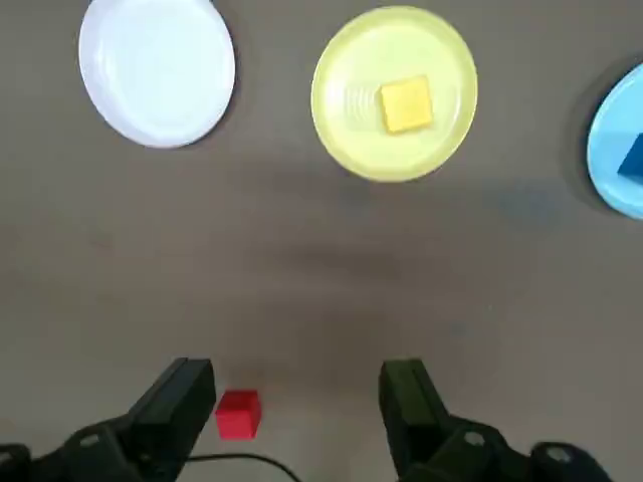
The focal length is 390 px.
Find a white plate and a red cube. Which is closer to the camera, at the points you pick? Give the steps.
White plate: at (157, 68), depth ≈ 45.5 cm
Red cube: at (238, 414), depth ≈ 53.1 cm
Depths: 45.5 < 53.1
Answer: white plate
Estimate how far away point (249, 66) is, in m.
0.454
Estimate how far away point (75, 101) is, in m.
0.479
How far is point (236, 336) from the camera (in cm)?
55.4
